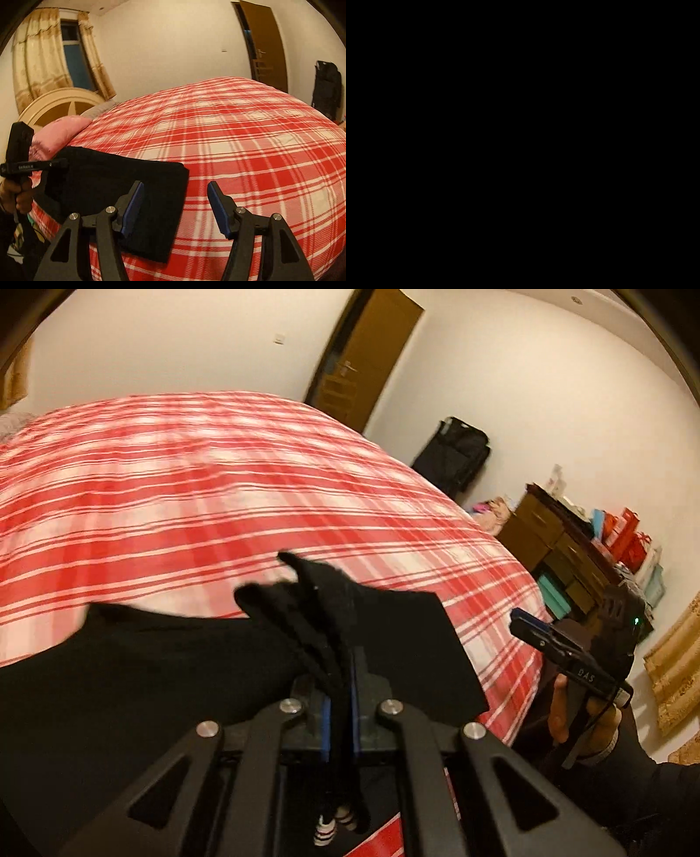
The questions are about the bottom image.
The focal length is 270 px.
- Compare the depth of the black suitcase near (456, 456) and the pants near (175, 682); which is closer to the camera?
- That would be the pants.
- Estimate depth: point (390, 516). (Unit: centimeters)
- The camera is 50.7cm from point (390, 516).
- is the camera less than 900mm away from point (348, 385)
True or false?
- False.
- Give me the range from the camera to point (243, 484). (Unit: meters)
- It's 0.387m away.
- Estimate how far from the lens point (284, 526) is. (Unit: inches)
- Approximately 13.7in.
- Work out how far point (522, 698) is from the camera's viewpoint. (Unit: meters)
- I'd estimate 0.326m.
